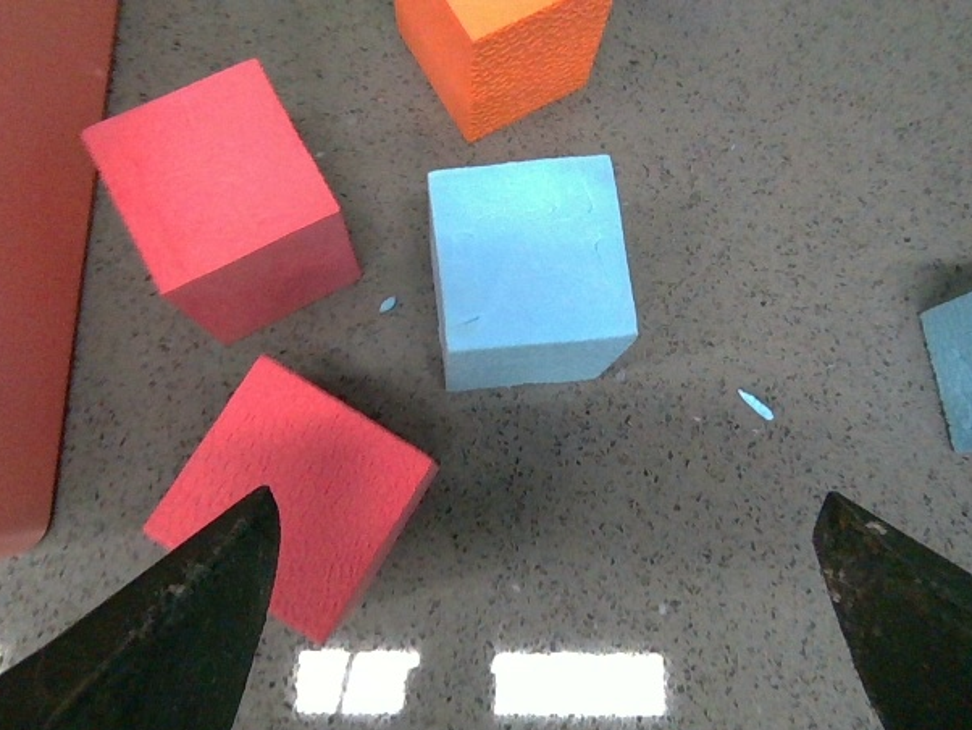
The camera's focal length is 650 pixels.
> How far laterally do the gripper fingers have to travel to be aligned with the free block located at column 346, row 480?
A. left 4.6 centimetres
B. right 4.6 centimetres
A.
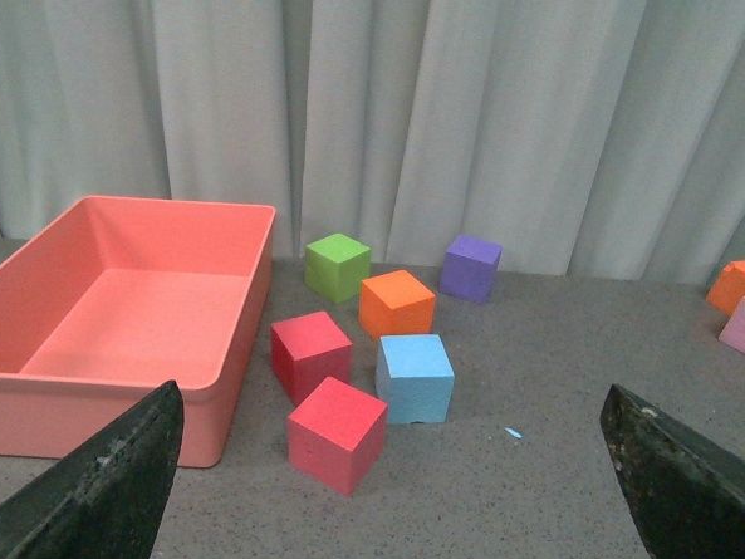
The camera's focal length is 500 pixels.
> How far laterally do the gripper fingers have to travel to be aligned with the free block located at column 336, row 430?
Left 1.3 centimetres.
